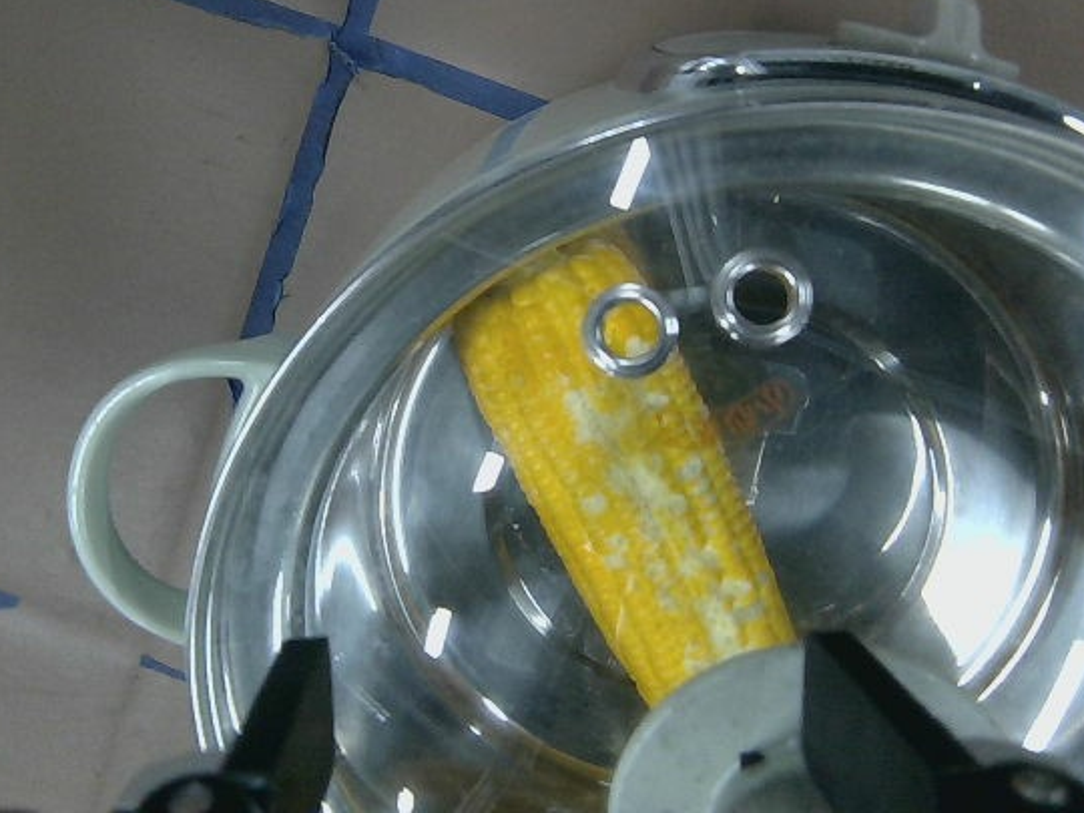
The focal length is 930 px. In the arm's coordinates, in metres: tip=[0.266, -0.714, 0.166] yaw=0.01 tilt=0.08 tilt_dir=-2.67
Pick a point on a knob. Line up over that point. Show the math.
Knob: at (733, 733)
Spot straight below the gripper: (565, 534)
Gap right in the image ≈ 0.027 m
Gap up in the image ≈ -0.005 m
Image right, in the arm's axes = (cos(yaw), sin(yaw)) = (cos(0.01), sin(0.01)) = (1.000, 0.010)
Image up, in the arm's axes = (-sin(yaw), cos(yaw)) = (-0.010, 1.000)
Move = gap right × image right + gap up × image up = 0.027 × (1.000, 0.010) + (-0.005) × (-0.010, 1.000) = (0.027, -0.005) m
Goal = tip + move = (0.266, -0.714) + (0.027, -0.005) = (0.293, -0.719) m
Length of the move = √(0.027² + (-0.005)²) = 0.027 m
Lined up before the move (within 0.02 m)? 0.027 ≥ 0.02, so no
